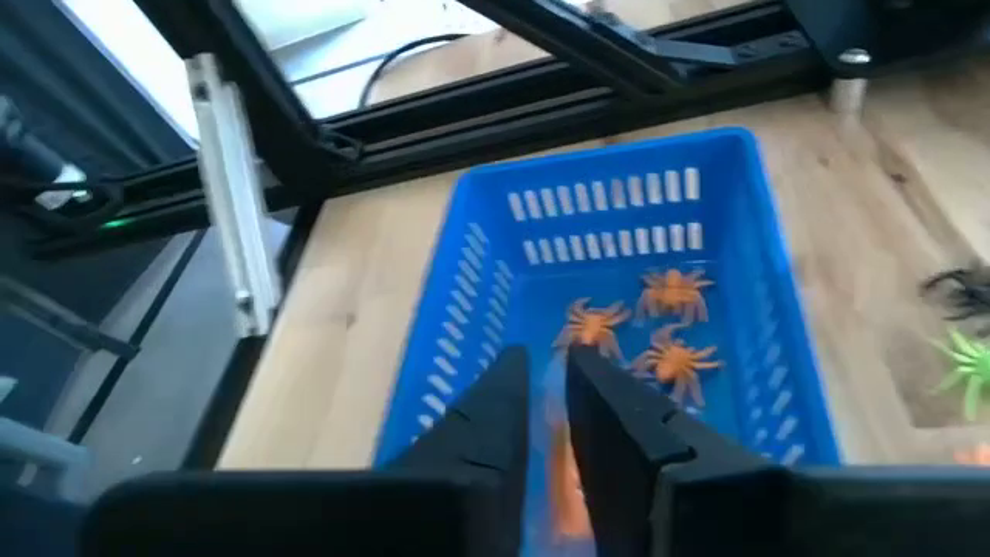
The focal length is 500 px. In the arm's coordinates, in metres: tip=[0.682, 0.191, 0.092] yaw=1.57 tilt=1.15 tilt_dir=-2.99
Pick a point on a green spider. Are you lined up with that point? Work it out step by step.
Green spider: at (961, 353)
Spot straight below the gripper: (618, 501)
Error right in the image ≈ 0.116 m
Error up in the image ≈ 0.033 m
Image right, in the arm's axes = (cos(yaw), sin(yaw)) = (cos(1.57), sin(1.57)) = (0.001, 1.000)
Image up, in the arm's axes = (-sin(yaw), cos(yaw)) = (-1.000, 0.001)
Move = error right × image right + error up × image up = 0.116 × (0.001, 1.000) + 0.033 × (-1.000, 0.001) = (-0.033, 0.116) m
New position = tip + move = (0.682, 0.191) + (-0.033, 0.116) = (0.649, 0.307) m
Distance to move = √((-0.033)² + 0.116²) = 0.121 m
Lined up (within 0.02 m)? 0.121 ≥ 0.02, so no
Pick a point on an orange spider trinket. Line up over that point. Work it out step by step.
Orange spider trinket: at (590, 325)
Spot straight below the gripper: (618, 501)
Error right in the image ≈ 0.000 m
Error up in the image ≈ 0.067 m
Image right, in the arm's axes = (cos(yaw), sin(yaw)) = (cos(1.57), sin(1.57)) = (0.001, 1.000)
Image up, in the arm's axes = (-sin(yaw), cos(yaw)) = (-1.000, 0.001)
Move = error right × image right + error up × image up = 0.000 × (0.001, 1.000) + 0.067 × (-1.000, 0.001) = (-0.067, 0.000) m
New position = tip + move = (0.682, 0.191) + (-0.067, 0.000) = (0.615, 0.191) m
Distance to move = √((-0.067)² + 0.000²) = 0.067 m
Lined up before moving (within 0.02 m)? 0.067 ≥ 0.02, so no
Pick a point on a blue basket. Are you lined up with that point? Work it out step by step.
Blue basket: at (568, 222)
Spot straight below the gripper: (618, 501)
Error right in the image ≈ 0.000 m
Error up in the image ≈ 0.105 m
Image right, in the arm's axes = (cos(yaw), sin(yaw)) = (cos(1.57), sin(1.57)) = (0.001, 1.000)
Image up, in the arm's axes = (-sin(yaw), cos(yaw)) = (-1.000, 0.001)
Move = error right × image right + error up × image up = 0.000 × (0.001, 1.000) + 0.105 × (-1.000, 0.001) = (-0.105, 0.000) m
New position = tip + move = (0.682, 0.191) + (-0.105, 0.000) = (0.577, 0.191) m
Distance to move = √((-0.105)² + 0.000²) = 0.105 m
Lined up (within 0.02 m)? 0.105 ≥ 0.02, so no
